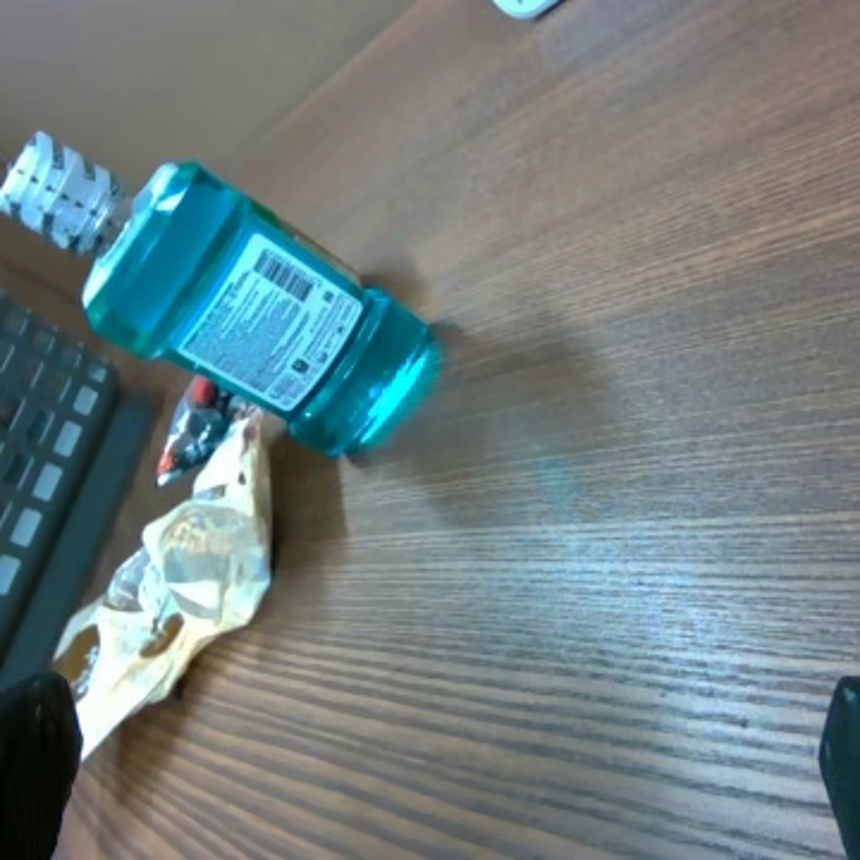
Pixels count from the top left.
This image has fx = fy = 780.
[INFO] measured fingertip distance to the blue mouthwash bottle: 24.2 cm
